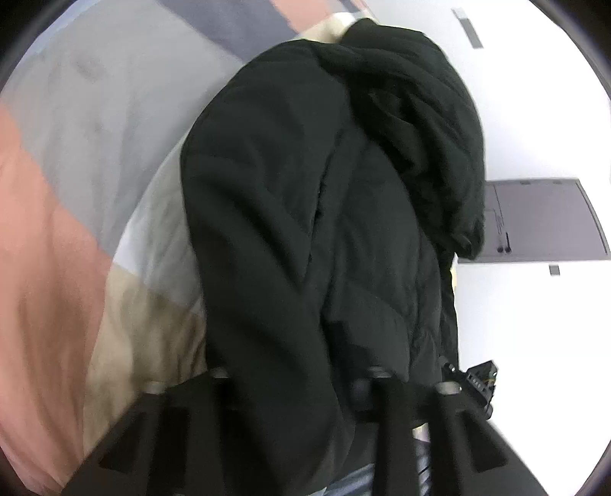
(1) Verify: the surface at (483, 271) has smaller depth from the camera than the large black padded jacket @ (306, 229).
Solution: no
(2) Verify: the surface at (391, 171) has smaller depth from the camera than the surface at (154, 122).
Solution: no
(3) Verify: the surface at (354, 188) has smaller depth from the camera than the surface at (182, 357).
Solution: no
(4) Verify: the surface at (486, 241) has smaller depth from the camera than the surface at (440, 120).
Solution: no
